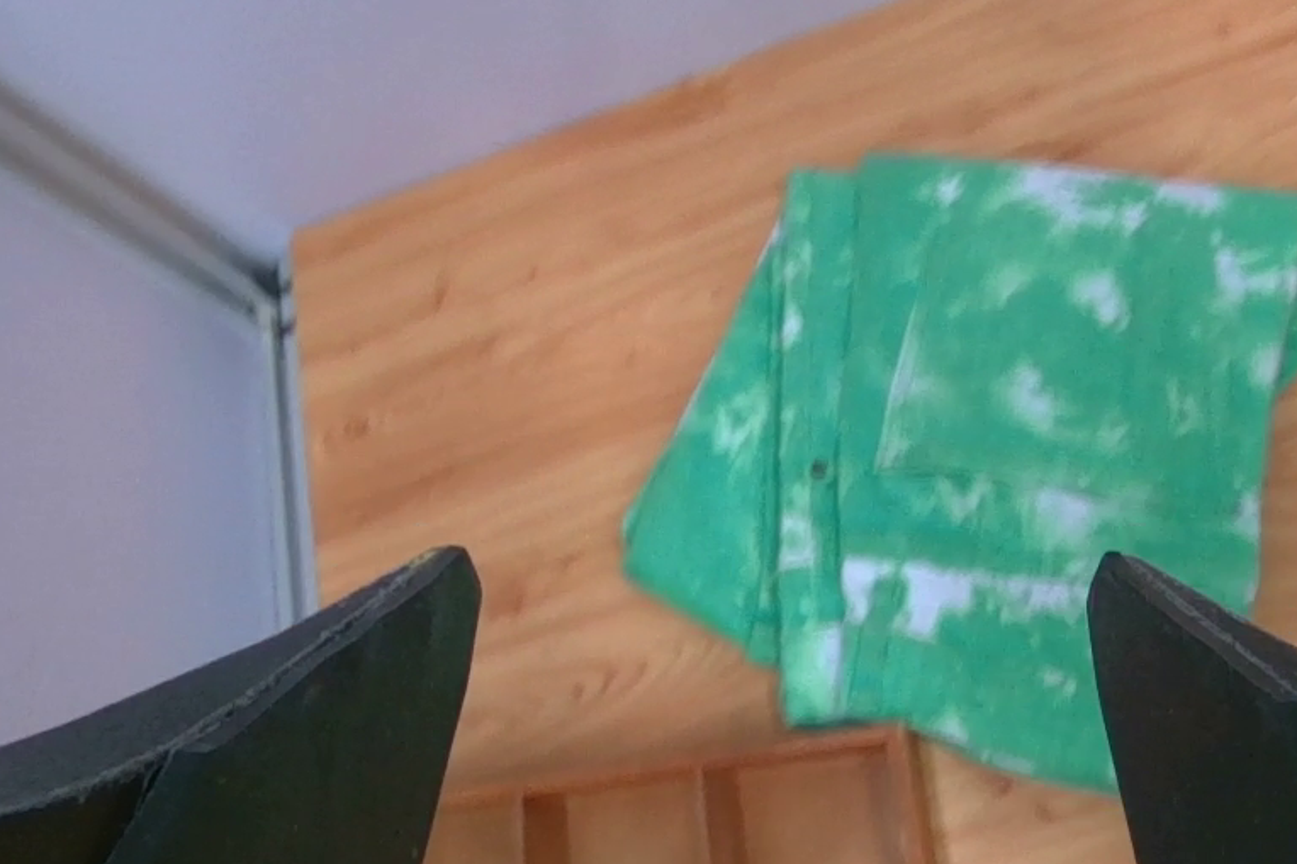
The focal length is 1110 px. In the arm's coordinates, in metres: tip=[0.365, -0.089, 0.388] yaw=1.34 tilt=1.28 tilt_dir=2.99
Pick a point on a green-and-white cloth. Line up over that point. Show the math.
Green-and-white cloth: pixel (1024, 331)
Spot straight below the gripper: (1005, 802)
Offset right in the image ≈ 0.026 m
Offset up in the image ≈ 0.208 m
Image right, in the arm's axes = (cos(yaw), sin(yaw)) = (cos(1.34), sin(1.34)) = (0.229, 0.973)
Image up, in the arm's axes = (-sin(yaw), cos(yaw)) = (-0.973, 0.229)
Move = offset right × image right + offset up × image up = 0.026 × (0.229, 0.973) + 0.208 × (-0.973, 0.229) = (-0.196, 0.073) m
Target = tip + move = (0.365, -0.089) + (-0.196, 0.073) = (0.169, -0.016) m
Length of the move = √((-0.196)² + 0.073²) = 0.209 m
Lined up before moving (within 0.02 m)? 0.209 ≥ 0.02, so no
